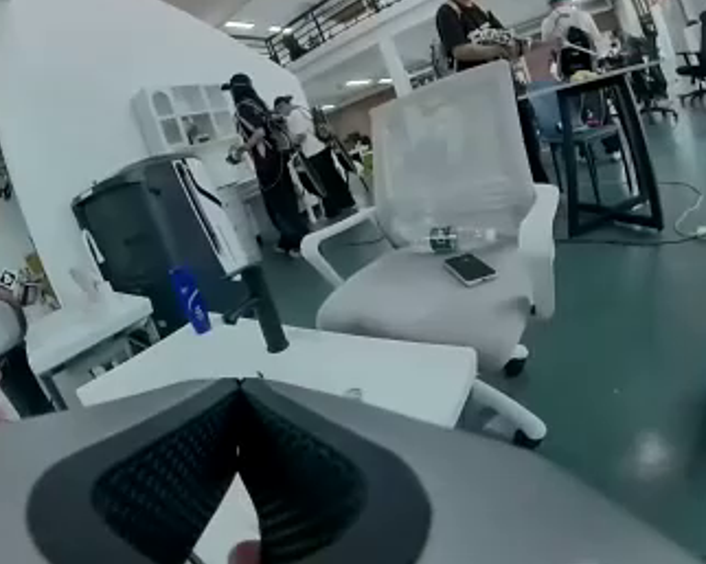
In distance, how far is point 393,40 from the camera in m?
4.576

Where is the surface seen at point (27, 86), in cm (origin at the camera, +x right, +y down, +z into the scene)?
(-167.4, -100.0, 97.3)

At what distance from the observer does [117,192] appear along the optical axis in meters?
1.207

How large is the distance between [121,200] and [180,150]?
5.093 ft

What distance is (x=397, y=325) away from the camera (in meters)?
0.681

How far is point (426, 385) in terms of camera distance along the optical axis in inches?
18.13

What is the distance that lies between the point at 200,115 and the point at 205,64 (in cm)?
75.4

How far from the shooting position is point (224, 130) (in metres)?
2.936

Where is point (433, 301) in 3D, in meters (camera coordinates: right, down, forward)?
(0.161, 0.041, 0.701)

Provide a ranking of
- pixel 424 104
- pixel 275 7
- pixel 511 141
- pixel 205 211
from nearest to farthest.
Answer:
1. pixel 511 141
2. pixel 424 104
3. pixel 205 211
4. pixel 275 7

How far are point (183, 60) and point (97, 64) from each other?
38.79 inches

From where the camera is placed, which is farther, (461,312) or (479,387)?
(479,387)

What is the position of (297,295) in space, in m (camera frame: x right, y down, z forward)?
(-0.352, 0.090, 2.141)

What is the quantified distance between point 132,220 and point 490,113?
145.0cm

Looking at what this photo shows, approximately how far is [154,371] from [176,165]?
3.914 ft

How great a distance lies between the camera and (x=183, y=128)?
8.152 feet

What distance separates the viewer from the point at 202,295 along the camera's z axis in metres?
1.531

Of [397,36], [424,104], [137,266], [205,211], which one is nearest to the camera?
[424,104]

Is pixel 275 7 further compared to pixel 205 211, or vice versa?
pixel 275 7

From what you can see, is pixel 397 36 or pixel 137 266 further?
pixel 397 36

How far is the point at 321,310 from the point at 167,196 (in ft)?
3.445

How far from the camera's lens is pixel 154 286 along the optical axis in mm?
1378

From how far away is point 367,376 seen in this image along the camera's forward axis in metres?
0.507
